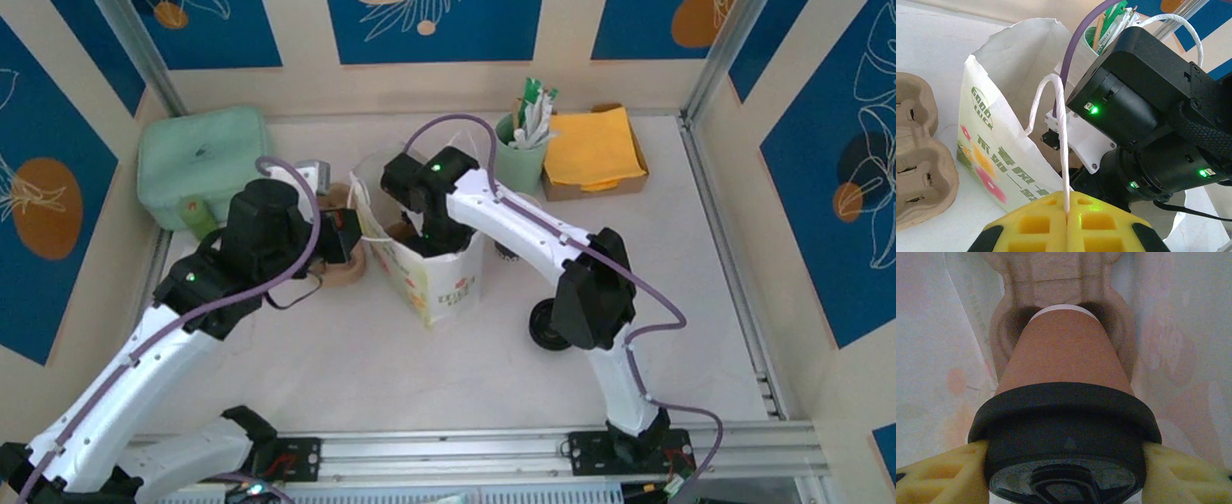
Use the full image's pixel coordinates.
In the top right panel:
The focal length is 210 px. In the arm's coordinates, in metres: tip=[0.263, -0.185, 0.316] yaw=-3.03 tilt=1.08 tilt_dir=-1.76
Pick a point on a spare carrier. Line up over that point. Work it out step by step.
Spare carrier: at (917, 157)
Going straight down, the gripper lands at: (976, 237)
Gap right in the image ≈ -0.103 m
Gap up in the image ≈ 0.092 m
Image right, in the arm's axes = (cos(yaw), sin(yaw)) = (cos(-3.03), sin(-3.03)) = (-0.994, -0.111)
Image up, in the arm's axes = (-sin(yaw), cos(yaw)) = (0.111, -0.994)
Move = gap right · image right + gap up · image up = -0.103 · (-0.994, -0.111) + 0.092 · (0.111, -0.994) = (0.113, -0.080) m
Goal = tip + move = (0.263, -0.185) + (0.113, -0.080) = (0.376, -0.265) m
Distance to move = √(0.113² + (-0.080)²) = 0.138 m
Lined up before the move (within 0.02 m)? 0.138 ≥ 0.02, so no
